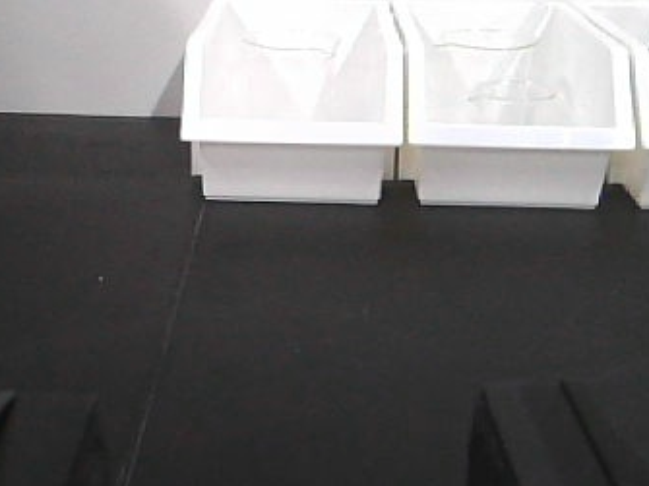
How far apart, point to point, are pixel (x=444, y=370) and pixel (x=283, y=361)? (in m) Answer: About 0.082 meters.
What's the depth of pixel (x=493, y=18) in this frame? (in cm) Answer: It's 83.2 centimeters away.
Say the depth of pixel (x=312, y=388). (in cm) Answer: 47.4 centimeters from the camera.
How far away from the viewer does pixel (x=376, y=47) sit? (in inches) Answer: 28.4 inches, roughly.
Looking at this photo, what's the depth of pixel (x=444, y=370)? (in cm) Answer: Somewhere near 49.4 centimeters.
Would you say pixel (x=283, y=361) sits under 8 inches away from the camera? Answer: No
